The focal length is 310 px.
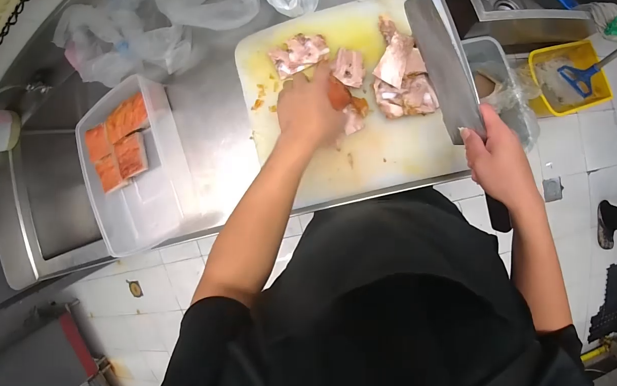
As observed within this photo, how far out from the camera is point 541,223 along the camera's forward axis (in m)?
0.29

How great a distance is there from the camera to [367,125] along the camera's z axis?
1.691ft

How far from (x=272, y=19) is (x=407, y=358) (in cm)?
63.4

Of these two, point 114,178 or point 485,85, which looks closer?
point 114,178

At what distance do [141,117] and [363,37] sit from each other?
0.46 meters

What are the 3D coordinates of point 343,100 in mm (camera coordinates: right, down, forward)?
(54, -147, 478)

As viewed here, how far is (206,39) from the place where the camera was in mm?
590

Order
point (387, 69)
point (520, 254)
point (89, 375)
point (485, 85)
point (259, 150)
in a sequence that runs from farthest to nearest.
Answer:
point (89, 375), point (485, 85), point (259, 150), point (387, 69), point (520, 254)

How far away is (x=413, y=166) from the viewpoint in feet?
1.65

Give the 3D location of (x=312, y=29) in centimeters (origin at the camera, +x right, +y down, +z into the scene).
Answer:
(0.1, -30.2, 51.8)

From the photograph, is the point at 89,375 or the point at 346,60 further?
the point at 89,375

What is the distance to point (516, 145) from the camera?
295 millimetres

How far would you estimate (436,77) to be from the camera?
0.36m

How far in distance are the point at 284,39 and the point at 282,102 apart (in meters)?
0.16

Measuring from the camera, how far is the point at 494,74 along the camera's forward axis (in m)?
0.82

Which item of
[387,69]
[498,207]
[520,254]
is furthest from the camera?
[387,69]

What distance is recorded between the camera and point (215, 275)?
0.36 metres

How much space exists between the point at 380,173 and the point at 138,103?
1.654ft

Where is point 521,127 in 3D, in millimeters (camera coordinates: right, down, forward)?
(647, -219, 781)

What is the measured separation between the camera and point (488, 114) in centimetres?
31.2

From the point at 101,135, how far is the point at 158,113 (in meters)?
0.17

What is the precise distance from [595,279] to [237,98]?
1872 millimetres

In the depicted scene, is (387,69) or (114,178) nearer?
(387,69)
